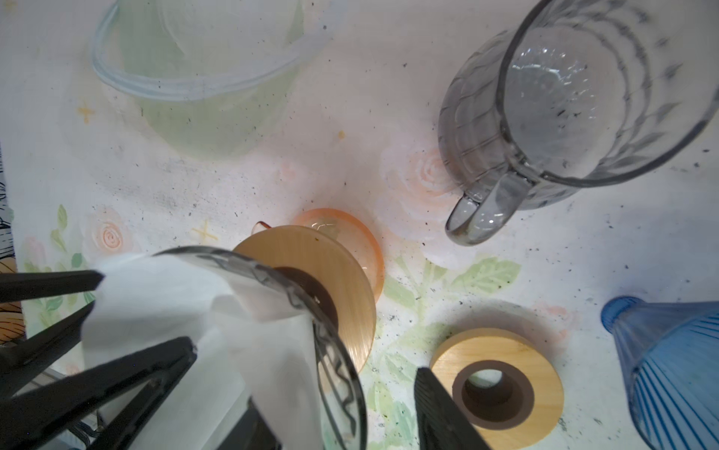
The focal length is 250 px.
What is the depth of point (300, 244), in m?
0.136
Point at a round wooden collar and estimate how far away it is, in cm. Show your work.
Pixel: (288, 247)
Endpoints: (268, 229), (374, 331)
Apparent size = sqrt((374 - 268)**2 + (331 - 229)**2) = 147 px
Physical size ~ 7.8 cm
Distance = focal length * physical size / apparent size = 250 * 7.8 / 147 = 13.3 cm
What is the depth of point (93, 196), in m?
0.301
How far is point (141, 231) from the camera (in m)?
0.293
